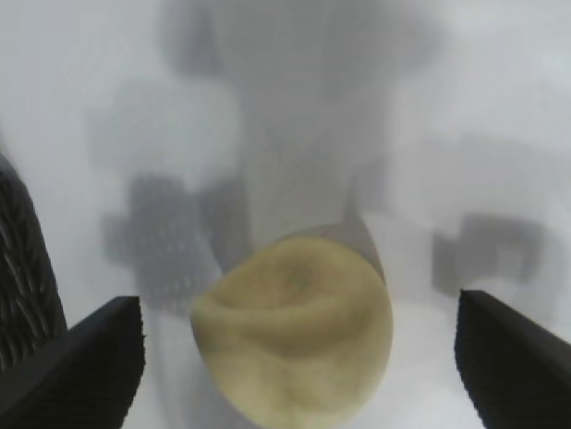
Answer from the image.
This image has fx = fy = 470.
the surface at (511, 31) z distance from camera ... 12.8 cm.
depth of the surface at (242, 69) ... 16.5 cm.
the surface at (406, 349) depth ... 15.5 cm.
